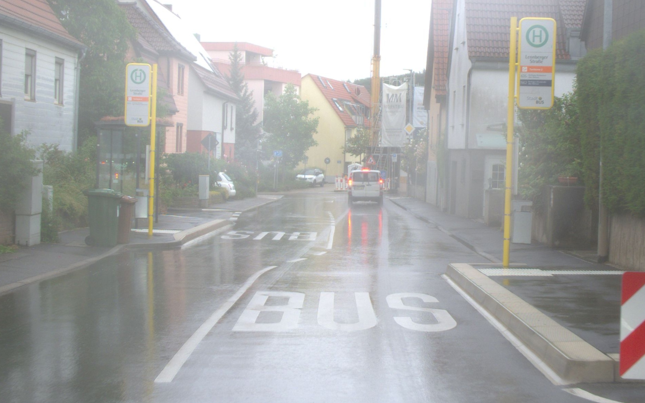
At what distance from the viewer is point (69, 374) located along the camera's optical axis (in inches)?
348

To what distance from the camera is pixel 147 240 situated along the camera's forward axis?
76.9ft

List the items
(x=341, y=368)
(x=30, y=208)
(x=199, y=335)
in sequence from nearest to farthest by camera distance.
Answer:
(x=341, y=368)
(x=199, y=335)
(x=30, y=208)

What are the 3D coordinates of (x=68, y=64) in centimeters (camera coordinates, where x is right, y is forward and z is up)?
(-708, 3274, 379)

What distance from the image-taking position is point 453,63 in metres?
53.8

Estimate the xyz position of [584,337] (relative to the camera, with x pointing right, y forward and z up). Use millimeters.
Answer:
(1818, 8169, -936)

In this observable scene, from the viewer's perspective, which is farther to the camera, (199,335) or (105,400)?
(199,335)

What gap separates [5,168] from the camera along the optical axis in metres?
20.2

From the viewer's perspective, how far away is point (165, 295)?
25.5m

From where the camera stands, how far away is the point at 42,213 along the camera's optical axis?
21215mm

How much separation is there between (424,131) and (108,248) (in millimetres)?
54449

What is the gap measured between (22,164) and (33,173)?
0.35 meters

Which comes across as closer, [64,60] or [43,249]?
[43,249]

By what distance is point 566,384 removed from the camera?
26.9ft

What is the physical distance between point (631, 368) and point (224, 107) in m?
61.8

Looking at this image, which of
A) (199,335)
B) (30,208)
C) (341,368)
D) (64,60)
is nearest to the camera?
(341,368)

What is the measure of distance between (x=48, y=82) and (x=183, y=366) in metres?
22.1

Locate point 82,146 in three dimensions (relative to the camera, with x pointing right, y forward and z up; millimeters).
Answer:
(-6997, 34303, 1599)

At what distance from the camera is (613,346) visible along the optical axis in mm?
10074

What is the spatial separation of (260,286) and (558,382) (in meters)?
8.36

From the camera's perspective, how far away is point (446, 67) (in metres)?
53.6

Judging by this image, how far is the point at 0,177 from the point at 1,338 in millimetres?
2738
